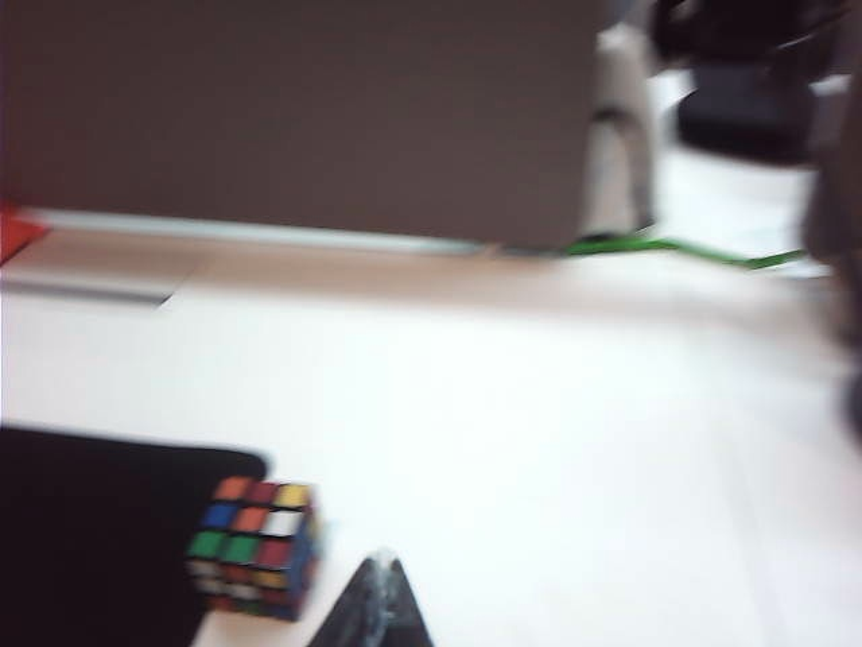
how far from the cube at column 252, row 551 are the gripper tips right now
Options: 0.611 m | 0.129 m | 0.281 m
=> 0.281 m
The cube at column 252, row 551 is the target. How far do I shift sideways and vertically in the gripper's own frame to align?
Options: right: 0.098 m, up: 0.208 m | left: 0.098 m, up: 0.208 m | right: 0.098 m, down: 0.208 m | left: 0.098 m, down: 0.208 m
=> left: 0.098 m, down: 0.208 m
